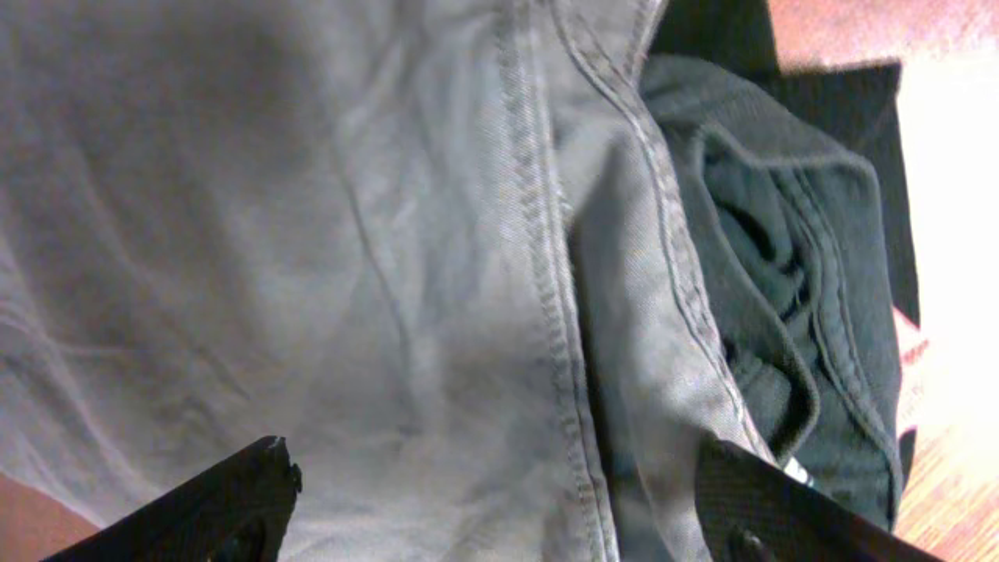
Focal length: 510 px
Compared with the jaws, is the grey fabric shirt at (309, 177) on the left or the right?

left

Which way must you shift to be aligned with the dark garment at (778, 192): left or right?

right

Approach-axis distance from fingertips to the grey fabric shirt at (309, 177), please. A rough figure will do.

~4 cm

